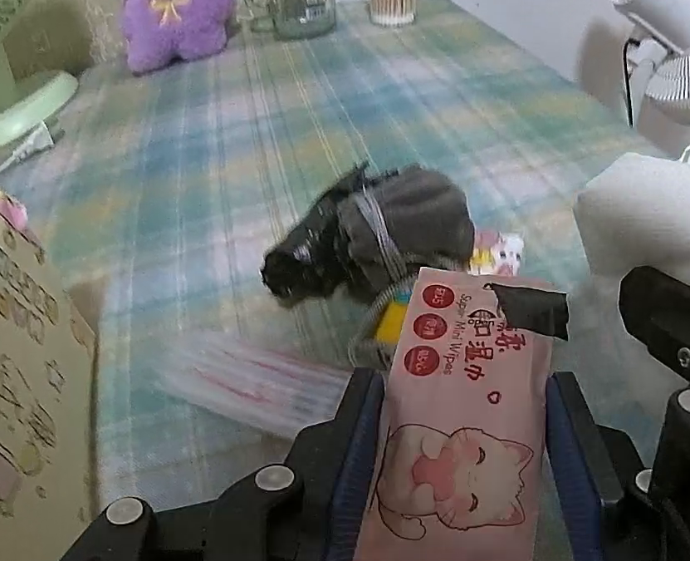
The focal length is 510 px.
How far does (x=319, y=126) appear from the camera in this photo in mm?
376

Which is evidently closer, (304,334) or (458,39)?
(304,334)

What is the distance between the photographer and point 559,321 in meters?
0.12

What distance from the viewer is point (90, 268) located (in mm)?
293

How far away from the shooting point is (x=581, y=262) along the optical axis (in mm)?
246

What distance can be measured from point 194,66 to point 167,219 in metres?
0.28

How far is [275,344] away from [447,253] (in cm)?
9.1

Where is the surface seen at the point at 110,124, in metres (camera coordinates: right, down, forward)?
(-0.230, -0.141, 0.436)

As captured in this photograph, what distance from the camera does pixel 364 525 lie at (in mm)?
104

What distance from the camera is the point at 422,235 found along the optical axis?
20.1 centimetres

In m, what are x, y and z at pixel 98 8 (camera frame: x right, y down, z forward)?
(-0.342, -0.335, 0.543)

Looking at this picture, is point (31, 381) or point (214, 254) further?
point (214, 254)

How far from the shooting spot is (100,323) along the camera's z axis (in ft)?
0.85

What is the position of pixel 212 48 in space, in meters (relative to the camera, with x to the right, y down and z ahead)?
(-0.162, -0.255, 0.526)

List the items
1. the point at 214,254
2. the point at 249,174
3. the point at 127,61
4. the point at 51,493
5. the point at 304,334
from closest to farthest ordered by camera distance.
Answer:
the point at 51,493 < the point at 304,334 < the point at 214,254 < the point at 249,174 < the point at 127,61

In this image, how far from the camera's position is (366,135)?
1.176 feet

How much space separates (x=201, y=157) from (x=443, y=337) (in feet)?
0.96

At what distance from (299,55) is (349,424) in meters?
0.48

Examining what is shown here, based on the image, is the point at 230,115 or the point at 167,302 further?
the point at 230,115

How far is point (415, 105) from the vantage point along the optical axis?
1.260 feet

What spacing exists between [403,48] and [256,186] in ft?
0.84

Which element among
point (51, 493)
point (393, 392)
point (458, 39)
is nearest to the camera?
point (393, 392)

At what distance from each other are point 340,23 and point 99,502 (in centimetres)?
55.7
